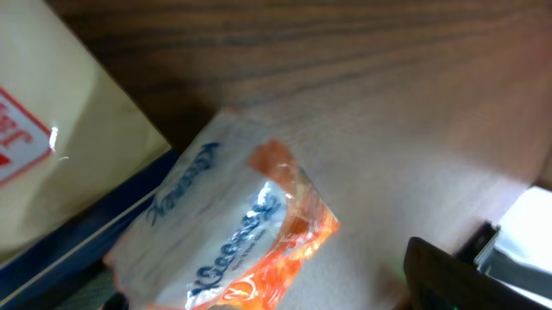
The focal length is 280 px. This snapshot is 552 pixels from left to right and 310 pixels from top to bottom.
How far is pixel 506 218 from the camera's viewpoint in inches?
21.24

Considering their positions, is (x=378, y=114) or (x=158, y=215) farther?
(x=378, y=114)

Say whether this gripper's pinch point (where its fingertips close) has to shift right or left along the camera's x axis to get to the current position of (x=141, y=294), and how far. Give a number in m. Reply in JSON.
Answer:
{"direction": "left", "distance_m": 0.032}

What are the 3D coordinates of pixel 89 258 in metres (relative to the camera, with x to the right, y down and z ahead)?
(-0.054, 0.030, 0.080)

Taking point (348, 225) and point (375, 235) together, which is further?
point (375, 235)

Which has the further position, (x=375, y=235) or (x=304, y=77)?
(x=375, y=235)

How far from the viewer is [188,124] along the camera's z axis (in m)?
0.092

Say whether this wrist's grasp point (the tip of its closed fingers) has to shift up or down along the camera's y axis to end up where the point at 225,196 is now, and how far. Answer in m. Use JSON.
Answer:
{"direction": "up", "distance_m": 0.023}

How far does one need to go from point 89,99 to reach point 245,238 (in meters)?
0.055

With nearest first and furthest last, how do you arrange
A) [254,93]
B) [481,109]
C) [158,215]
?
[158,215], [254,93], [481,109]

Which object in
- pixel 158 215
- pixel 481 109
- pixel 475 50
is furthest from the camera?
pixel 481 109

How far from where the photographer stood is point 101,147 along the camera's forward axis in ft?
0.259

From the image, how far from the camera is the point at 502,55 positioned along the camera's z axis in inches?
9.22

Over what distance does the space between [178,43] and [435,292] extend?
10.3cm

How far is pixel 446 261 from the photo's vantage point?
0.244ft

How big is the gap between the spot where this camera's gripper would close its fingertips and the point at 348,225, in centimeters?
9.7

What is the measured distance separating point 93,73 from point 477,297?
10.7 centimetres

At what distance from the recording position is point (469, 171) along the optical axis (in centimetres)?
29.5

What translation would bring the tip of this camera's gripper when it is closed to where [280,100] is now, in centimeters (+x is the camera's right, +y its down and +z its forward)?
(0.3, -5.5, 1.6)

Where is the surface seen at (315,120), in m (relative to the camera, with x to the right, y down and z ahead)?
(0.017, -0.016, 0.127)

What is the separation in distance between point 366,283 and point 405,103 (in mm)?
152

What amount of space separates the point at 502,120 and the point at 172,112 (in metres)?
0.351

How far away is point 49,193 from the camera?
0.245 feet

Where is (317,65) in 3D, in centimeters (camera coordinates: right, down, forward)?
(1.7, -3.8, 11.6)

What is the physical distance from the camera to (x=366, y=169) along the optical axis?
0.168 metres

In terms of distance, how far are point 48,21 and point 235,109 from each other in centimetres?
5.4

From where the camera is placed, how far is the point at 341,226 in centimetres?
17.5
